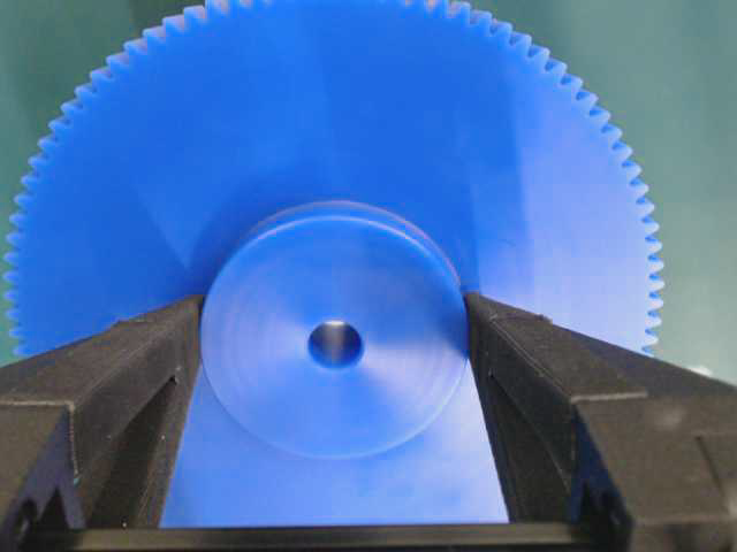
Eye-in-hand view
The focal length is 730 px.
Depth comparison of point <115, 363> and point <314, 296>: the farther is point <314, 296>.
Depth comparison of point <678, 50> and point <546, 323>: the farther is point <678, 50>.
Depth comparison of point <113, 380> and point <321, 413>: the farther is point <321, 413>.
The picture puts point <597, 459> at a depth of 0.089 meters.
